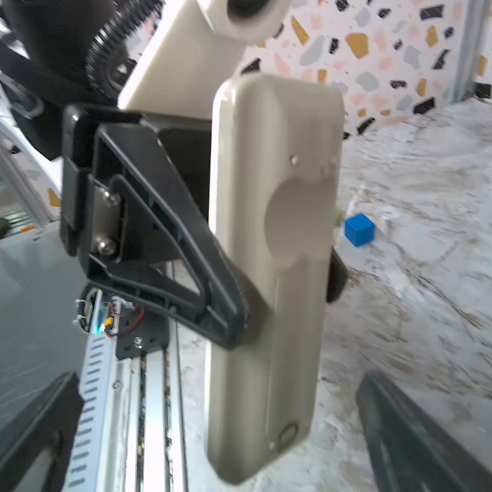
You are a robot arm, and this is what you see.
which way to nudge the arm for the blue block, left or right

right

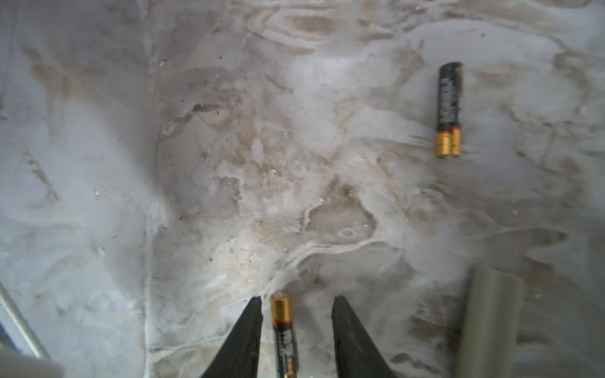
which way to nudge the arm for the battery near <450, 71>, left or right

right

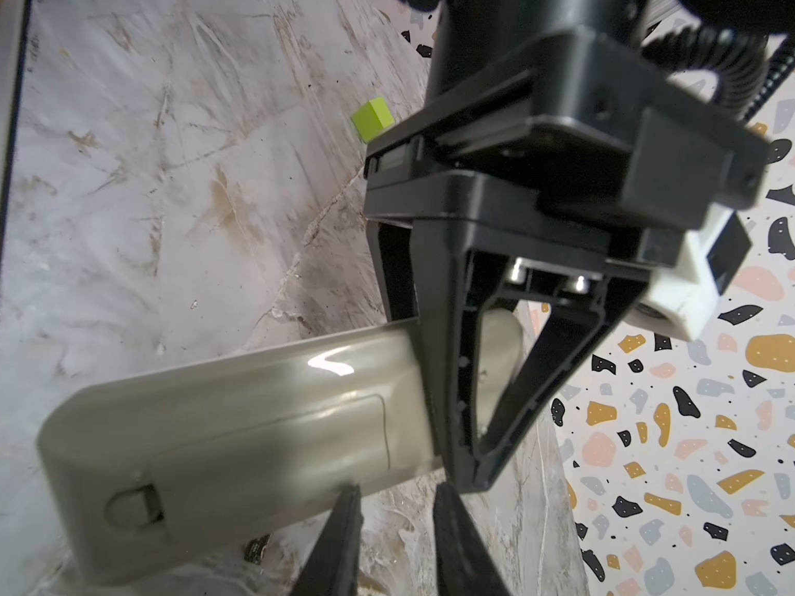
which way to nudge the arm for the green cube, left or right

left

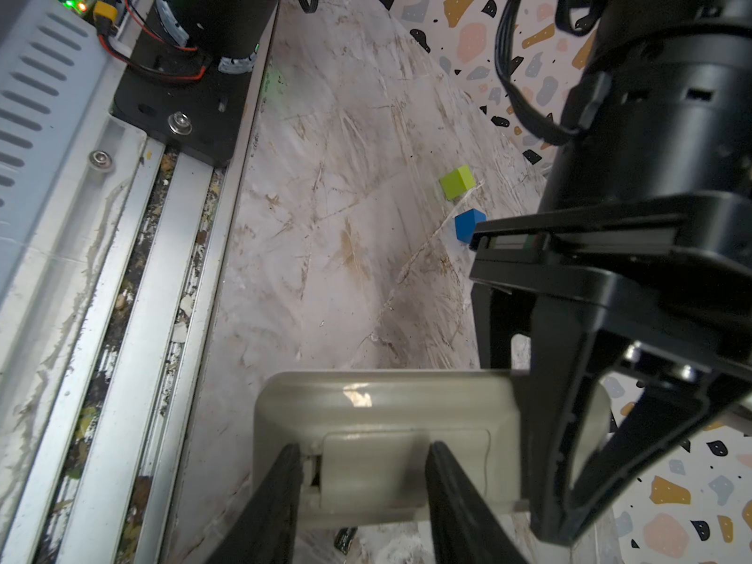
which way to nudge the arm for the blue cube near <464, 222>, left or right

right

